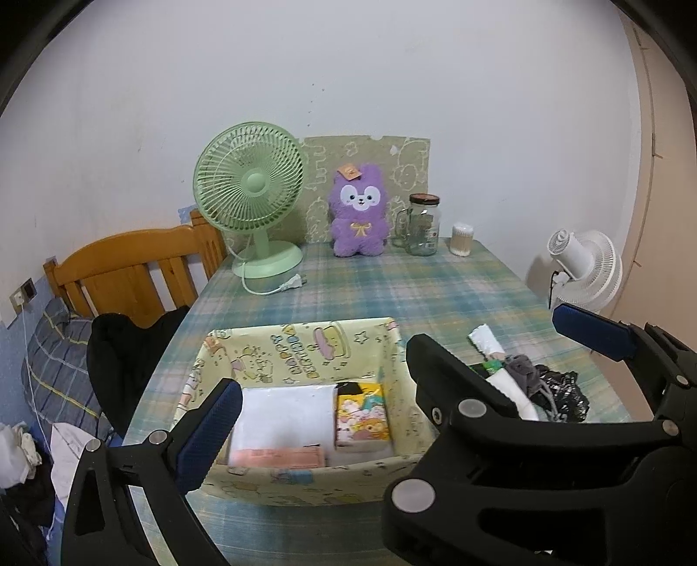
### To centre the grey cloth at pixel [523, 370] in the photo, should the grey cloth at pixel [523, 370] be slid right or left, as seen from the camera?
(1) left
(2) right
(1)

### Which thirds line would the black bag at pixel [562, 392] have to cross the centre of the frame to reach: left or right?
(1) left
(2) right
(1)

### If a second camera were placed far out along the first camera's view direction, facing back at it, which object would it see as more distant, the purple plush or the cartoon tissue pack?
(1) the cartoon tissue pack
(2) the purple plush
(1)

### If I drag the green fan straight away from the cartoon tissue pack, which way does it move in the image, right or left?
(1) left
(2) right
(1)

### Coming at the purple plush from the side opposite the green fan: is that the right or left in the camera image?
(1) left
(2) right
(2)

